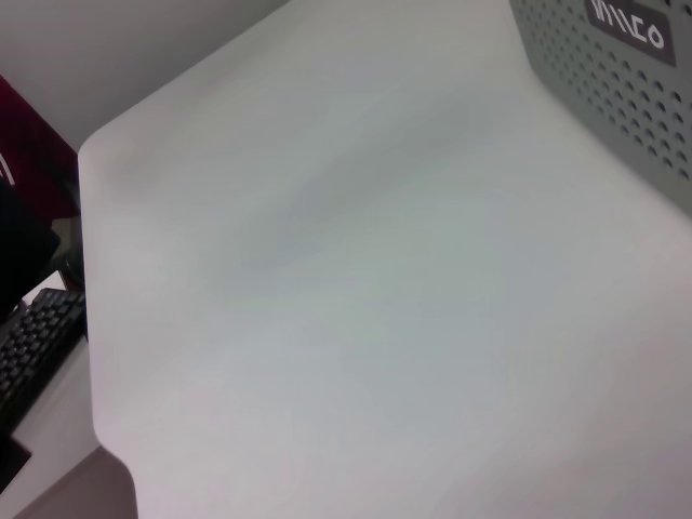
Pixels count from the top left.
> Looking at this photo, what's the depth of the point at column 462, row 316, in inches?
That's 12.9 inches.
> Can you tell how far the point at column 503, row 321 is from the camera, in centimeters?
Somewhere near 31.5 centimeters.
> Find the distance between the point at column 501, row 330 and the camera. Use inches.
Approximately 12.3 inches.
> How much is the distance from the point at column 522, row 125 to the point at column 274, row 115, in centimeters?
Around 22.0 centimeters, point to point.
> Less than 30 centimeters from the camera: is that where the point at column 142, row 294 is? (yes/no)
no
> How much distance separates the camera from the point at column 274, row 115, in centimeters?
Looks like 53.2 centimeters.
